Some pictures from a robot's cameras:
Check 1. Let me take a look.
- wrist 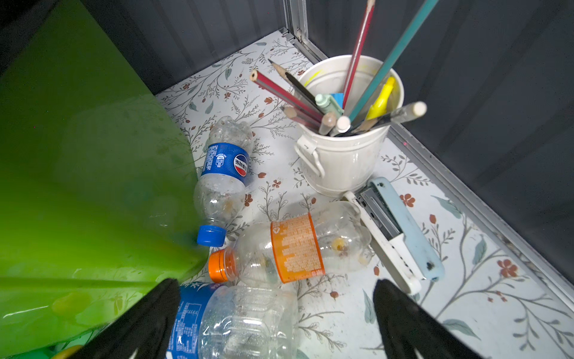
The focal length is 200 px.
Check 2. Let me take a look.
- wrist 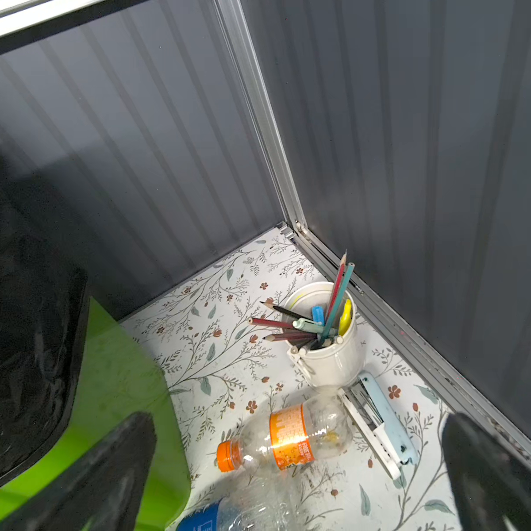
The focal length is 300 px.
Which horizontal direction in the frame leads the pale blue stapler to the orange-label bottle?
left
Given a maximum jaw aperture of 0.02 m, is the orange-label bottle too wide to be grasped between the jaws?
yes
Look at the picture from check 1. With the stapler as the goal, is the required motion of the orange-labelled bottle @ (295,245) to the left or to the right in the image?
right
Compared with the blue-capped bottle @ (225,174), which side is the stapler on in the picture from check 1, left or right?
right
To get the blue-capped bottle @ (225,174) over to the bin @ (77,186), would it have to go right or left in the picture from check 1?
left
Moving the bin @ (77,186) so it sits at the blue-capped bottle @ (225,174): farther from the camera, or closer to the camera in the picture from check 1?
farther
